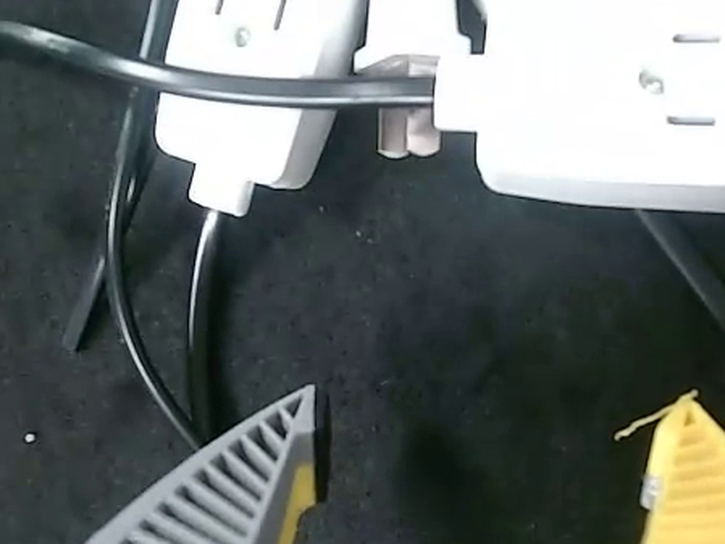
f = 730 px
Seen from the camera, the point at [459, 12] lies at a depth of 14.0 centimetres.
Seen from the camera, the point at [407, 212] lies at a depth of 14.2 centimetres.
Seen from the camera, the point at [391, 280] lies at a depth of 14.2 centimetres.
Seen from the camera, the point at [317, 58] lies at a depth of 13.2 centimetres.
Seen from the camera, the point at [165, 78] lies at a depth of 13.6 centimetres.
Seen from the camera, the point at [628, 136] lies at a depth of 11.1 centimetres.
